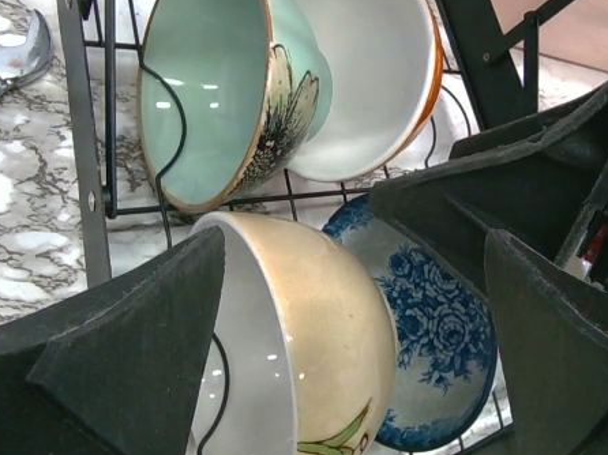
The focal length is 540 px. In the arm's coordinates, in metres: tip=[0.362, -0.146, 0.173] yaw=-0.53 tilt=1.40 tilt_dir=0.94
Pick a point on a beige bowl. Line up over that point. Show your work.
Beige bowl: pixel (306, 324)
Where the gripper would land: (294, 278)
Offset right in the image ≈ 0.003 m
Offset up in the image ≈ -0.015 m
Image right, in the arm's axes = (cos(yaw), sin(yaw)) = (cos(-0.53), sin(-0.53)) = (0.863, -0.506)
Image up, in the arm's axes = (-sin(yaw), cos(yaw)) = (0.506, 0.863)
Move = offset right * image right + offset up * image up = 0.003 * (0.863, -0.506) + (-0.015) * (0.506, 0.863) = (-0.005, -0.014) m
Goal = tip + move = (0.362, -0.146) + (-0.005, -0.014) = (0.357, -0.160) m
Length of the move = sqrt((-0.005)^2 + (-0.014)^2) = 0.015 m
Lined up already (within 0.02 m)? 0.015 < 0.02, so yes
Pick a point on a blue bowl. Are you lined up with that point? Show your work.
Blue bowl: pixel (447, 309)
Where the gripper would land: (294, 278)
Offset right in the image ≈ 0.094 m
Offset up in the image ≈ 0.010 m (measured parallel to the ground, though from here the point appears below the landing spot)
Image right, in the arm's axes = (cos(yaw), sin(yaw)) = (cos(-0.53), sin(-0.53)) = (0.863, -0.506)
Image up, in the arm's axes = (-sin(yaw), cos(yaw)) = (0.506, 0.863)
Move = offset right * image right + offset up * image up = 0.094 * (0.863, -0.506) + 0.010 * (0.506, 0.863) = (0.086, -0.039) m
Goal = tip + move = (0.362, -0.146) + (0.086, -0.039) = (0.448, -0.185) m
Length of the move = sqrt(0.086^2 + (-0.039)^2) = 0.094 m
Lined up (within 0.02 m)? 0.094 >= 0.02, so no
